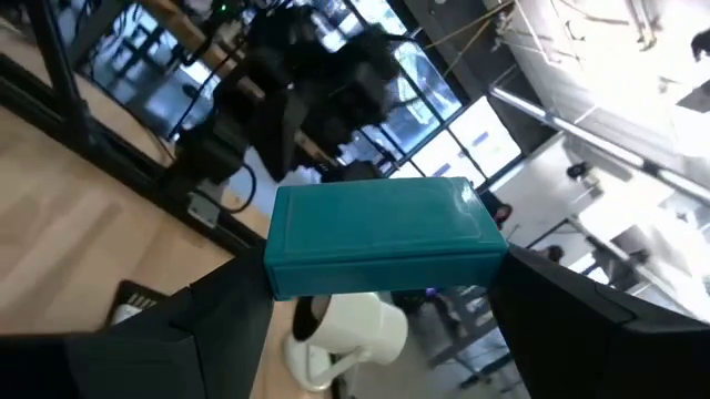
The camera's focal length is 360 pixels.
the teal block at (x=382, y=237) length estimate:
62 millimeters
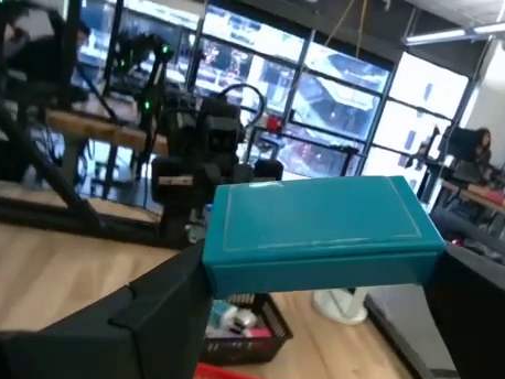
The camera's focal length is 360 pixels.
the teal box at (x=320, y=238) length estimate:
62 millimeters
